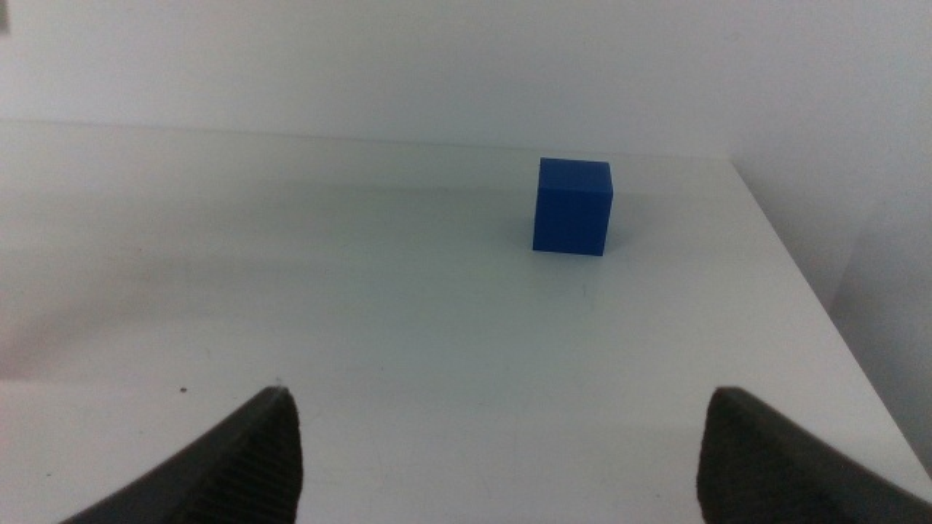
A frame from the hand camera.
- width of the blue cube? Use inches.
- Somewhere near 1.9in.
- What's the depth to the blue cube? Use inches.
- The depth is 17.6in.
